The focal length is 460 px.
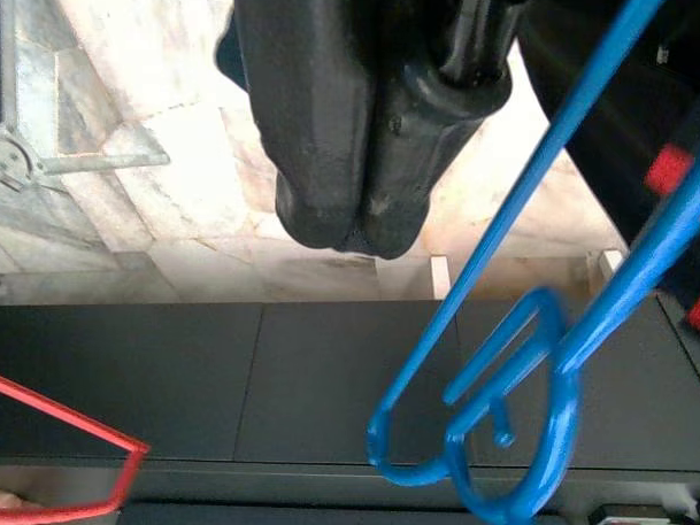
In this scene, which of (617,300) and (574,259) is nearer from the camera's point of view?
(617,300)

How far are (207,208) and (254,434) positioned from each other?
48.6 cm

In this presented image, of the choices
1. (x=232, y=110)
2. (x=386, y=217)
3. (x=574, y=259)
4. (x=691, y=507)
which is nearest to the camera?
(x=386, y=217)

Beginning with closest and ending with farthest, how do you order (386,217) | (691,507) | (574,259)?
(386,217), (691,507), (574,259)

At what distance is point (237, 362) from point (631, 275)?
2.300 ft

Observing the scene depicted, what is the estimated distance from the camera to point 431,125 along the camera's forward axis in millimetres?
61

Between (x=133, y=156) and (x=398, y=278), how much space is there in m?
0.574

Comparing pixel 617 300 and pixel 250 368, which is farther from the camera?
pixel 250 368

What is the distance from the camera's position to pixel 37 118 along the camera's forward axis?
0.802 meters

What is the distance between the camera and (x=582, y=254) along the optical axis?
95.1 cm

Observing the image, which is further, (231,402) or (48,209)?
(48,209)

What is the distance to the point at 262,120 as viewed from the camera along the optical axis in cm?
6.7

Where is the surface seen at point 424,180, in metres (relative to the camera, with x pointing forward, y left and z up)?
(0.069, -0.011, 0.012)

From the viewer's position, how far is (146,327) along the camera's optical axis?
2.630 ft

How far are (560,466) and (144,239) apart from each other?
1.021 metres

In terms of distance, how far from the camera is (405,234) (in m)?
0.086

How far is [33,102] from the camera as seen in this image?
782mm

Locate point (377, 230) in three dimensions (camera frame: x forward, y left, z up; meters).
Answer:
(0.082, -0.005, 0.006)

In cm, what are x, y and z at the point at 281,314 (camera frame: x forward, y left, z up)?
(79.5, 12.0, -9.0)

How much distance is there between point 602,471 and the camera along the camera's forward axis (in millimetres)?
555

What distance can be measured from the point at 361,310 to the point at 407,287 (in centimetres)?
27.0

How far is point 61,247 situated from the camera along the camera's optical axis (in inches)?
40.29

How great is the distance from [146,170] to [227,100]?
22.7cm
